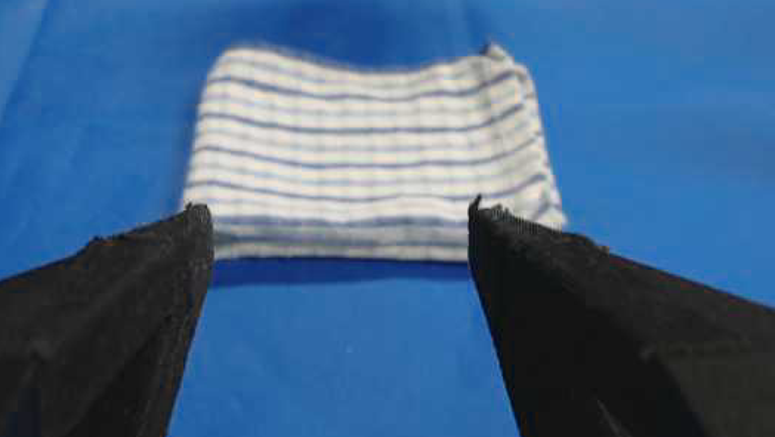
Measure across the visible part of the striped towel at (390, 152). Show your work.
True span ~ 17.6 cm
Edges: (192, 154), (546, 152)
Apparent span = sqrt((546 - 192)**2 + (154 - 152)**2) = 354 px
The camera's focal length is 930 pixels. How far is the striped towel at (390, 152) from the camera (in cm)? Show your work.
Distance from the camera = focal length * true span / apparent span = 930 * 17.6 / 354 = 46.2 cm
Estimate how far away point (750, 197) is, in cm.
46.7
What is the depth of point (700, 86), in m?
0.534
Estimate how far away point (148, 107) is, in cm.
53.5
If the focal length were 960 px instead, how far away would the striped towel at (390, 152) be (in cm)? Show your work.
Distance from the camera = focal length * true span / apparent span = 960 * 17.6 / 354 = 47.7 cm
